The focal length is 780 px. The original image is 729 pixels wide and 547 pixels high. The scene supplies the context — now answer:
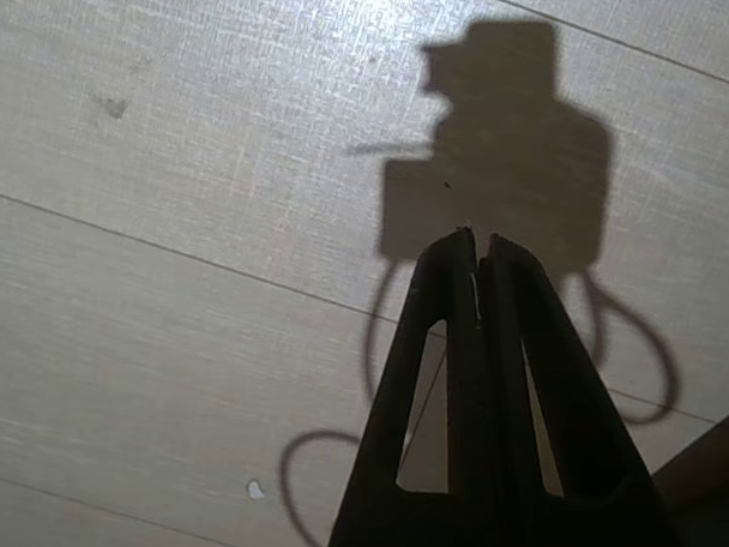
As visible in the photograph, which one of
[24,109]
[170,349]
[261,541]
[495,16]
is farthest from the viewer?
[261,541]

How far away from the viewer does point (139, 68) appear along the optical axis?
0.453m

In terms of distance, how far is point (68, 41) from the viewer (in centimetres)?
45.2

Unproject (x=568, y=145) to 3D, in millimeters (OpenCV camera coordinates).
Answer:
(119, -74, 447)

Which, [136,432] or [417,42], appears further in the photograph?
[136,432]

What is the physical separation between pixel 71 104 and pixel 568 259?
1.004 ft

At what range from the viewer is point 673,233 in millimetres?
458

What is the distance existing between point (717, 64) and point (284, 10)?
24.2 cm

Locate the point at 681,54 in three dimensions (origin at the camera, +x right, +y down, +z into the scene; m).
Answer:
(0.177, -0.122, 0.427)

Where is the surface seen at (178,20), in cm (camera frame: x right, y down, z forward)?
(-10.3, -14.0, 44.3)

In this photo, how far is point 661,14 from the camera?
42.1 centimetres

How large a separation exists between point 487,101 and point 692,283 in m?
0.168

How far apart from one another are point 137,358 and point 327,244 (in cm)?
14.8

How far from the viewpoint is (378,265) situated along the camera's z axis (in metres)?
0.478

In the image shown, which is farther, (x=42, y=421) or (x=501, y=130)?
(x=42, y=421)

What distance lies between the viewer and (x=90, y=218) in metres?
0.484

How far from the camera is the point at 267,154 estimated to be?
0.462m

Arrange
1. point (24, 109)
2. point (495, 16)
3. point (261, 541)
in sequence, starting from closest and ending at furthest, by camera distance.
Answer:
point (495, 16), point (24, 109), point (261, 541)

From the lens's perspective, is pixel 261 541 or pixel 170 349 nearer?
pixel 170 349

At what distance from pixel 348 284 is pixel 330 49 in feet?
0.455

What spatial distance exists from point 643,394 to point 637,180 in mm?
140

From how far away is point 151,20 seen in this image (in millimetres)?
445

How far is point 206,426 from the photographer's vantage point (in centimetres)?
52.3
